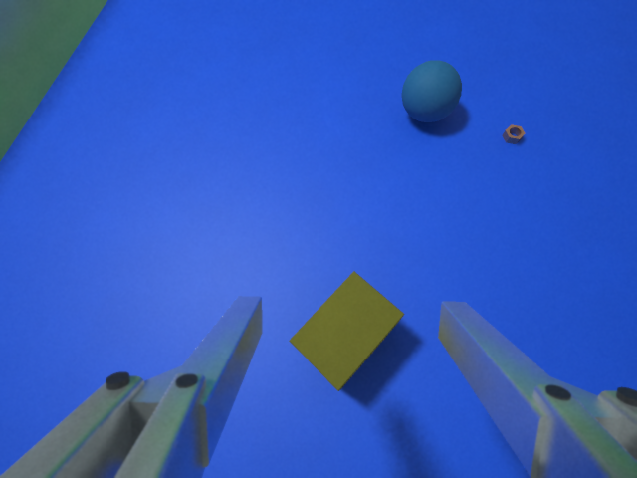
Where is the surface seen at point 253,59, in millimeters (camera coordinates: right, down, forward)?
(-80, -221, 420)

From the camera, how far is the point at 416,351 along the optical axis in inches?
10.80

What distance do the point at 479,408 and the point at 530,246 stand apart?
5.67 inches

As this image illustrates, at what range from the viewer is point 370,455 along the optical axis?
0.818 ft

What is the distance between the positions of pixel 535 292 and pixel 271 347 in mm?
225

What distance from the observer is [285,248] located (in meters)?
0.319

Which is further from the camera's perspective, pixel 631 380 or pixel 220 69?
pixel 220 69

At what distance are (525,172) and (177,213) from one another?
13.47 inches

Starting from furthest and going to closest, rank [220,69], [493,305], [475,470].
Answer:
[220,69] → [493,305] → [475,470]

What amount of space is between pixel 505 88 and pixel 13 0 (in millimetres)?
631

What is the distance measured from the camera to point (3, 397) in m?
0.288

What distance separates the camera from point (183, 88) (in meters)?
0.411

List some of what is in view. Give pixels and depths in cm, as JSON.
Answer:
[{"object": "block", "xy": [346, 330], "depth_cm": 23.5}, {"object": "nut", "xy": [514, 130], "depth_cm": 34.2}, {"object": "ball", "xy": [431, 91], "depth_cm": 31.4}]

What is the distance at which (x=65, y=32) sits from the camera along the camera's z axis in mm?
529

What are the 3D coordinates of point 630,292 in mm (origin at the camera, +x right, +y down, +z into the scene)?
(253, 43, 278)

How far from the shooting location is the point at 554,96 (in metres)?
0.359

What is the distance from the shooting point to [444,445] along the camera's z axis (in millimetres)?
248

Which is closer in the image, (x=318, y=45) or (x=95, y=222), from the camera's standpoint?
(x=95, y=222)
